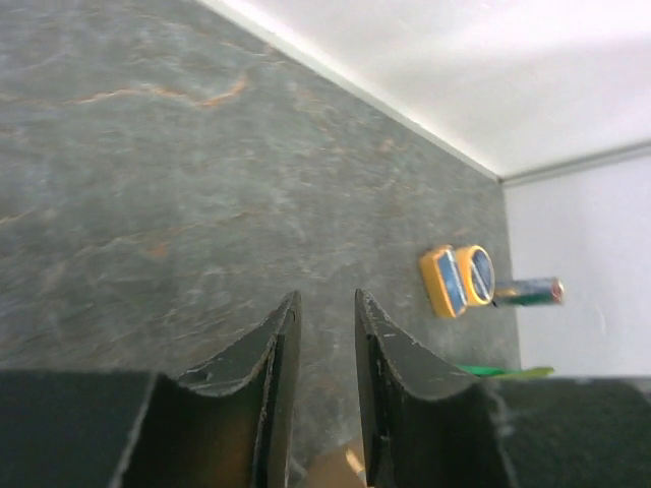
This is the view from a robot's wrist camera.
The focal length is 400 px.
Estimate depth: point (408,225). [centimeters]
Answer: 63.9
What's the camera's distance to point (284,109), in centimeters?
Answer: 47.6
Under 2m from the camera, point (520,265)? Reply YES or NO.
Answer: YES
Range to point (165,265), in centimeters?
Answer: 34.5
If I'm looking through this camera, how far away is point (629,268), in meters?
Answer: 0.827
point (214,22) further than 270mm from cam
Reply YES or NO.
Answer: YES
